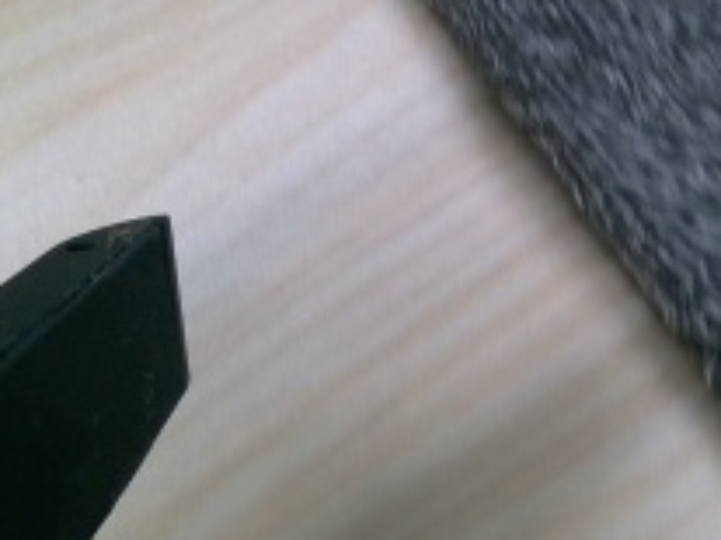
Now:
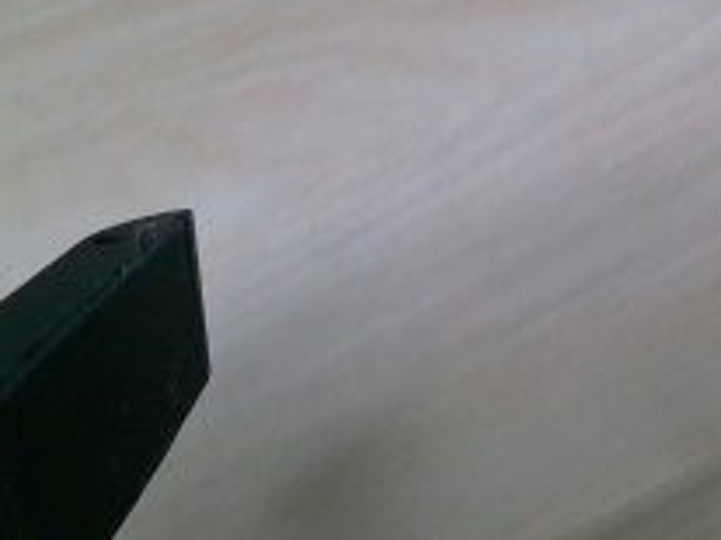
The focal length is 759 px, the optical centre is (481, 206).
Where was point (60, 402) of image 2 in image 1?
on the gripper
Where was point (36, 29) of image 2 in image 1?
out of view
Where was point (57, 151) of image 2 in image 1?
out of view
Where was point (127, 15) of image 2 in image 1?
out of view
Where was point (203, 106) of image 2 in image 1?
out of view
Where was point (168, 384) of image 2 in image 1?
on the gripper
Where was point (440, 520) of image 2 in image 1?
out of view
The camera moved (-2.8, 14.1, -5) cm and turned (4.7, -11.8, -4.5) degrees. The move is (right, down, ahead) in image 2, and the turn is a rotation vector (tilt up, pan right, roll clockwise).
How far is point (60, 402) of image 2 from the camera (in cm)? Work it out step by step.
In image 1: it moves with the camera, so can't triangulate
Depth ≈ 6.6 cm
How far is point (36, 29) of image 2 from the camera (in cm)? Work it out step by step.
In image 1: out of view, so can't triangulate
Depth ≈ 15.6 cm
